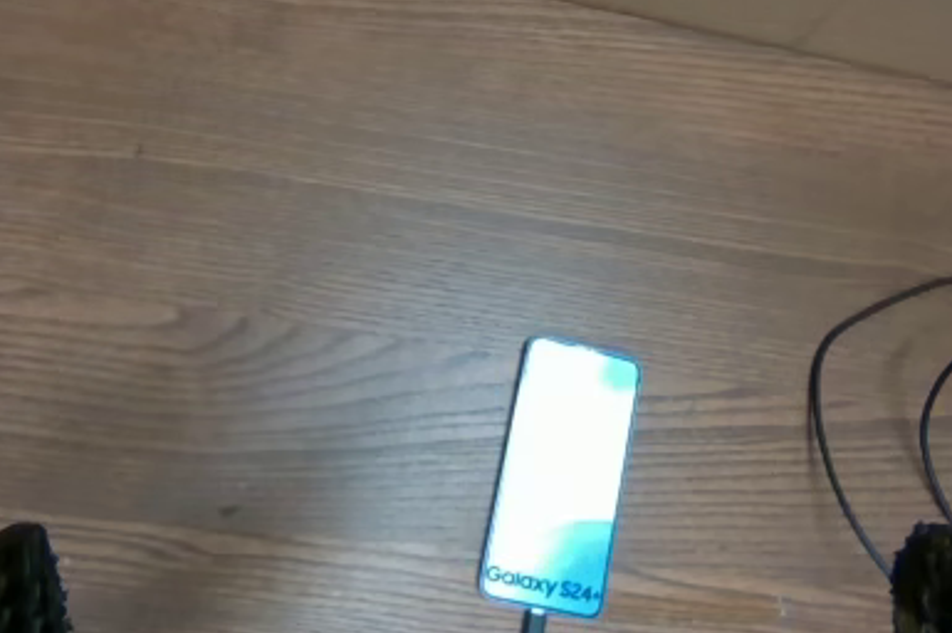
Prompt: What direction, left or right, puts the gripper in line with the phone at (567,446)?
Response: Right

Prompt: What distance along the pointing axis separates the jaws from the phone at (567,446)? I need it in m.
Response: 0.328 metres

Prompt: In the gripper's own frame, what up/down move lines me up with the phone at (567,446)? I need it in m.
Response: Down: 0.230 metres

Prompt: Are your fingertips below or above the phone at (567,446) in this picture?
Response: Below

